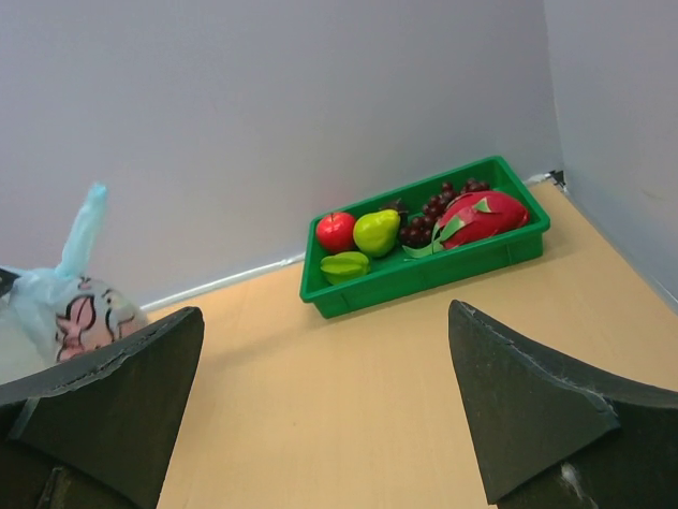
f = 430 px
[request] What's the distance to point x=59, y=40 from the camera position, in cm?
[reply] I'd say 65.6 cm.
[request] How far does the camera sit from point x=206, y=475, in cm?
[reply] Roughly 51.6 cm from the viewpoint.
[request] Is the separation between point x=343, y=106 and the camera under 100 cm?
[reply] Yes.
[request] Depth estimate for point x=16, y=369, please. Measure in cm.
[reply] Point x=16, y=369 sits about 48.7 cm away.
[request] Say the depth of point x=557, y=264. Measure in cm.
[reply] The depth is 57.1 cm.
[request] How far is point x=427, y=276 away from point x=59, y=40, in cm?
[reply] It comes to 67.1 cm.
[request] What's the depth to point x=427, y=276, in cm?
[reply] It's 60.7 cm away.
[request] What depth would a depth sensor at the camera report for point x=368, y=295, in cm?
[reply] Roughly 63.1 cm.
